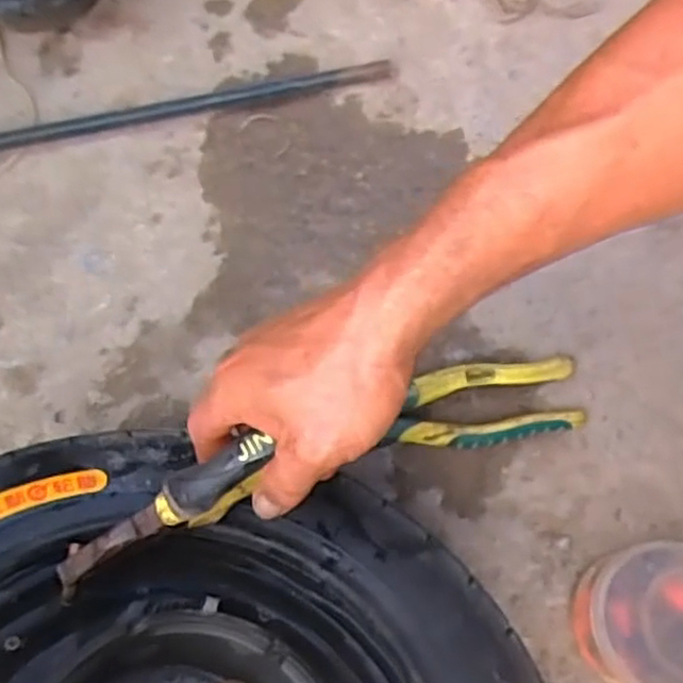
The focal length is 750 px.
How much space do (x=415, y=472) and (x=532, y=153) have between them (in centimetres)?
26.6

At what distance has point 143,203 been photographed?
57.1cm

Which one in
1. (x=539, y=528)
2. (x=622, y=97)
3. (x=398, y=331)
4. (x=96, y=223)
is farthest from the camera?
(x=96, y=223)

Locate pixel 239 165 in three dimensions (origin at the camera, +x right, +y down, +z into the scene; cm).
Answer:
(-8.0, -13.9, 58.4)

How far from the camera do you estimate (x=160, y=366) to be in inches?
20.76

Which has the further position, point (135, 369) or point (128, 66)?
point (128, 66)

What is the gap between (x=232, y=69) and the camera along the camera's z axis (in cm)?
61.5

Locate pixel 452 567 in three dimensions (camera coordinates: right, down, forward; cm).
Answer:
(6.0, 12.2, 41.2)

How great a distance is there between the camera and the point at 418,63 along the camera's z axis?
616mm

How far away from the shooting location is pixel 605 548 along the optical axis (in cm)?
49.5

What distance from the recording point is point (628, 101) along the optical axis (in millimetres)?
273

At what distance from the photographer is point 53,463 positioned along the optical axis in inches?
15.83

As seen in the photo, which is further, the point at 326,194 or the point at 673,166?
the point at 326,194

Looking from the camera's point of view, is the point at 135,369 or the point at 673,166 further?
the point at 135,369

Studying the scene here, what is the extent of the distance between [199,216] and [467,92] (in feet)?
0.779

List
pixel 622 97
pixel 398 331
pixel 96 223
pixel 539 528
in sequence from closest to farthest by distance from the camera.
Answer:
pixel 622 97
pixel 398 331
pixel 539 528
pixel 96 223

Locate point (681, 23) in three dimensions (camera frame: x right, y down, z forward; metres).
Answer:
(0.120, -0.112, 0.263)

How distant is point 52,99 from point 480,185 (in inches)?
17.38

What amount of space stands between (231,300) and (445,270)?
268 mm

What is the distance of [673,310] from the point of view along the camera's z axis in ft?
1.773

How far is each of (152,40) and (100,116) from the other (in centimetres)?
9.7

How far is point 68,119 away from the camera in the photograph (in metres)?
0.588

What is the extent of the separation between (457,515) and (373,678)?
122 millimetres
